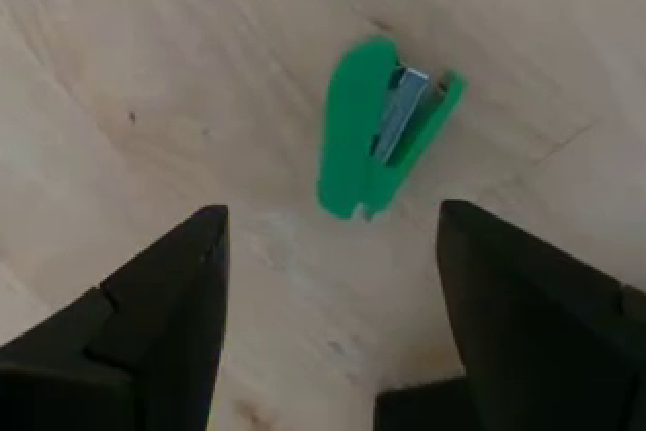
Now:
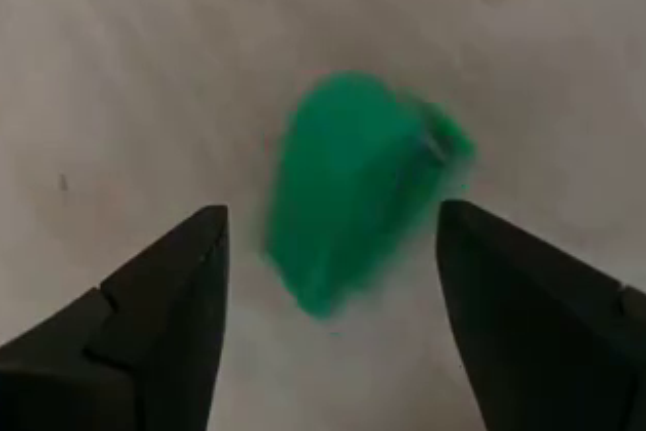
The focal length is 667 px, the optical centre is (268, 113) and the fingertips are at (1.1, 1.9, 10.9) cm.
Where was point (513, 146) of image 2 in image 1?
[495, 73]
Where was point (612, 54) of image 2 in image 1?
out of view
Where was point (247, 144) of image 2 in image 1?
[280, 81]
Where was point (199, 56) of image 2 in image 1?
[241, 12]
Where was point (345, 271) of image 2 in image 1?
[368, 198]
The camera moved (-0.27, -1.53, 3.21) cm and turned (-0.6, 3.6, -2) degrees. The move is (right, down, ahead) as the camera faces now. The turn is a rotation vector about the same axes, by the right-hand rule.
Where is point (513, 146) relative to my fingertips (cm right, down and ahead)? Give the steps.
In image 1: (495, 73)
Lens distortion: small
With the camera's turn undone = (495, 73) rotated by (0.6, -3.6, 2) degrees = (451, 74)
Shift in y = 74 - 146 = -72 px
Pixels from centre = 74 - 113 = -39 px
Depth = (focal length × move down - pixels from centre × move ahead) / shift = (667 × (-1.53) - (-39) × 3.21) / (-72) = (-1020.51 - (-125.19)) / (-72) = -895.32 / (-72) = 12.4 cm
Right of the camera = (x - centre x) × depth / focal length = (513 - 268) × 12.4 / 667 = 4.6 cm
Down from the camera = (y - centre y) × depth / focal length = (146 - 113) × 12.4 / 667 = 0.6 cm
From the fingertips = (right, down, depth) - fingertips = (4.6, 0.6, 12.4) - (1.1, 1.9, 10.9) = (3.5, -1.3, 1.5) cm
Between the fingers? no
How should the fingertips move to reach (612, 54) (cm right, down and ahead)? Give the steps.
In image 1: out of view, so can't triangulate
Depth by eye ≈ 11.5 cm
Right of the camera = (x - centre x) × depth / focal length = (612 - 268) × 11.5 / 667 = 5.9 cm
Down from the camera = (y - centre y) × depth / focal length = (54 - 113) × 11.5 / 667 = -1.0 cm
From the fingertips = (right, down, depth) - fingertips = (5.9, -1.0, 11.5) - (1.1, 1.9, 10.9) = (4.8, -2.9, 0.6) cm
Between the fingers? no
